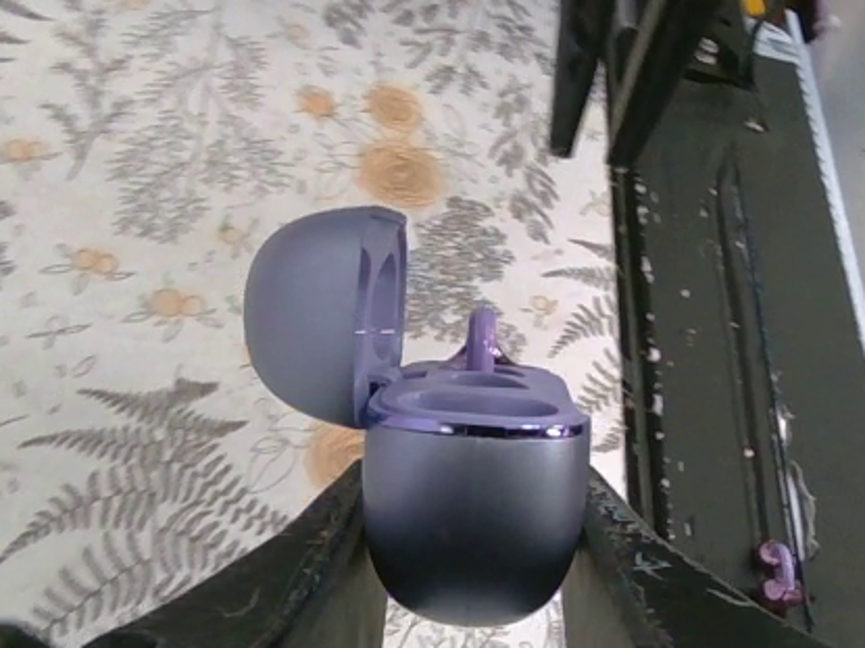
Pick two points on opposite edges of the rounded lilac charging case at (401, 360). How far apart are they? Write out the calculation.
Actual size ≈ 5.3 cm
Opposite edges: (315, 215), (545, 602)
Size in pixels = sqrt((545 - 315)^2 + (602 - 215)^2) = 450 px
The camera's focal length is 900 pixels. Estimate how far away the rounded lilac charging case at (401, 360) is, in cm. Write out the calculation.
Depth = focal length * actual size / size in pixels = 900 * 5.3 / 450 = 10.6 cm
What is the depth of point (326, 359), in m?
0.102
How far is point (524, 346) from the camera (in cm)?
39.8
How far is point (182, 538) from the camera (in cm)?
31.5
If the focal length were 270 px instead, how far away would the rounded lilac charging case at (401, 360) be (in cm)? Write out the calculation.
Depth = focal length * actual size / size in pixels = 270 * 5.3 / 450 = 3.2 cm
